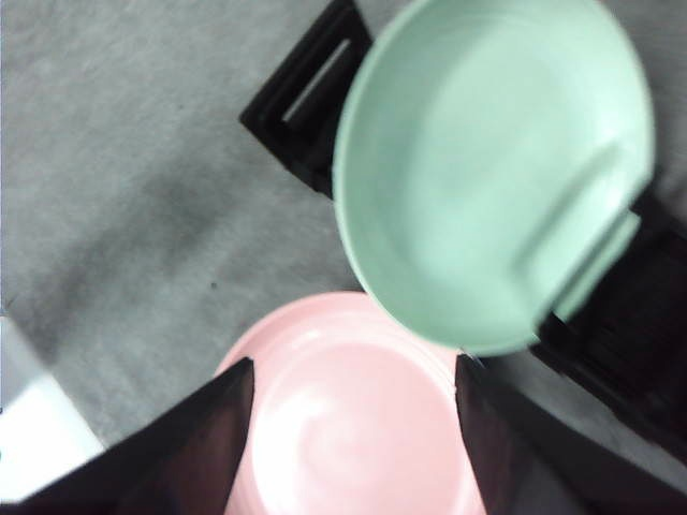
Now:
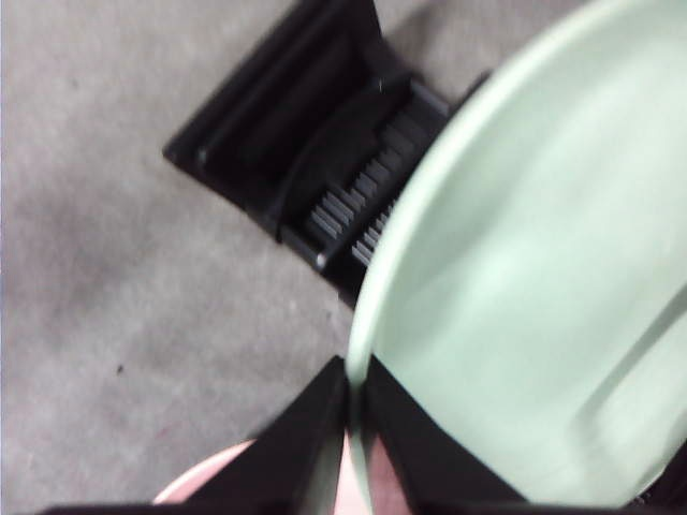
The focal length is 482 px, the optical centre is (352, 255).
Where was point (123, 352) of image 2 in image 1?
[215, 274]
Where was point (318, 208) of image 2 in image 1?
hidden
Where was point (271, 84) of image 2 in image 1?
[301, 70]
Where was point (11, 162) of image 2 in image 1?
[140, 161]
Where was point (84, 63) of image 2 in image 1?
[186, 93]
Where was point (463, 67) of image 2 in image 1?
hidden
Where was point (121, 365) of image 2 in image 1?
[214, 282]
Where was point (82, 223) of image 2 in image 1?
[187, 194]
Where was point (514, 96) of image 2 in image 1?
[406, 33]
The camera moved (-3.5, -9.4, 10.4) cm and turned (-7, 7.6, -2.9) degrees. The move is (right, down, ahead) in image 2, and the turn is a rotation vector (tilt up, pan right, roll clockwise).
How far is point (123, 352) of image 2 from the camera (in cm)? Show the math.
Match in image 1: (215, 274)
Lens distortion: small
With the camera's turn undone = (215, 274) rotated by (7, -7.6, 2.9) degrees = (143, 205)
Parallax in y = 205 - 352 = -147 px
Pixels from centre = 205 - 255 = -50 px
Depth = (focal length · move down - pixels from centre · move ahead) / parallax = (482 · (-9.4) - (-50) · 10.4) / (-147) = (-4530.8 - (-520)) / (-147) = -4010.8 / (-147) = 27.3 cm
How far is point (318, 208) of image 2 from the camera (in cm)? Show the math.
Match in image 1: hidden, so can't triangulate
Estimated depth ≈ 24.4 cm
